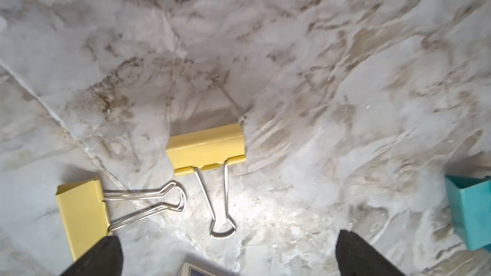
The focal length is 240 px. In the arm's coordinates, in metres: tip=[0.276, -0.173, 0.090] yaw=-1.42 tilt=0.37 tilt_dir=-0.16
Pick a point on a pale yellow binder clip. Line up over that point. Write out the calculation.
Pale yellow binder clip: at (208, 149)
Going straight down, the gripper lands at: (216, 171)
Gap right in the picture: about -0.005 m
Gap up in the picture: about 0.019 m
Picture right, in the arm's axes = (cos(yaw), sin(yaw)) = (cos(-1.42), sin(-1.42)) = (0.150, -0.989)
Picture up, in the arm's axes = (-sin(yaw), cos(yaw)) = (0.989, 0.150)
Move = gap right * picture right + gap up * picture up = -0.005 * (0.150, -0.989) + 0.019 * (0.989, 0.150) = (0.018, 0.008) m
Goal = tip + move = (0.276, -0.173) + (0.018, 0.008) = (0.294, -0.165) m
Length of the move = sqrt(0.018^2 + 0.008^2) = 0.01970 m
Lined up already (within 0.02 m)? 0.01970 < 0.02, so yes
